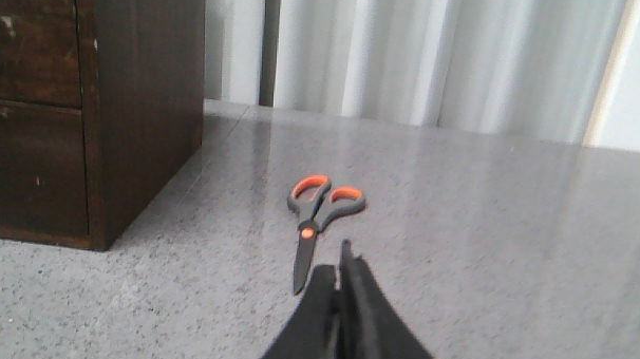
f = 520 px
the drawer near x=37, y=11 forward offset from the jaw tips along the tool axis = 253 mm.
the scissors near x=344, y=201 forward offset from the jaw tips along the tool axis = 387 mm.
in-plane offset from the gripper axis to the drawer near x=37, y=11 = Left: 197 mm; up: 42 mm.
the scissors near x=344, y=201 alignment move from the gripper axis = Right: 5 mm; down: 156 mm.
